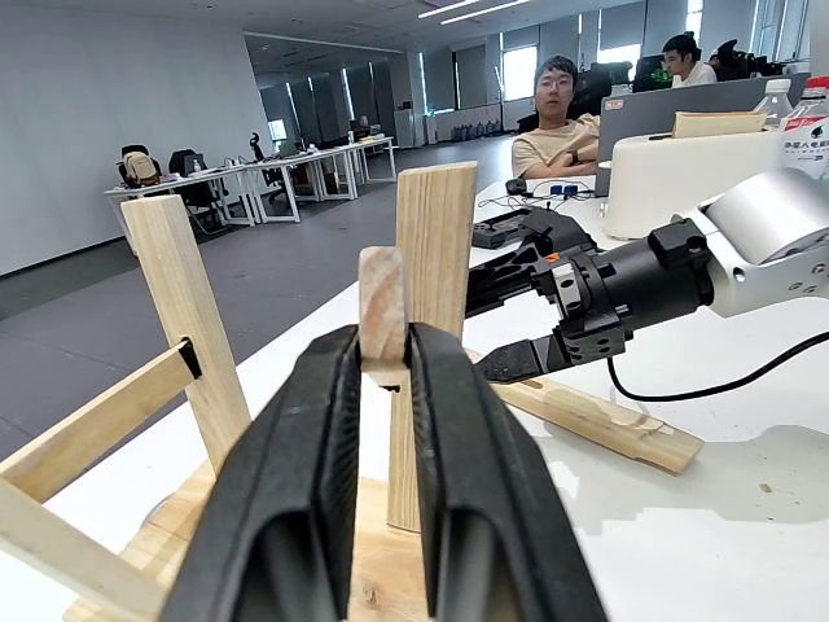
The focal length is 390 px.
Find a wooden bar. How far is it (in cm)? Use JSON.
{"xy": [42, 467], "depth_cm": 17.5}
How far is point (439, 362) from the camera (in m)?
0.08
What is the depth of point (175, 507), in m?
0.33
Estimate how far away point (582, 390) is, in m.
0.39
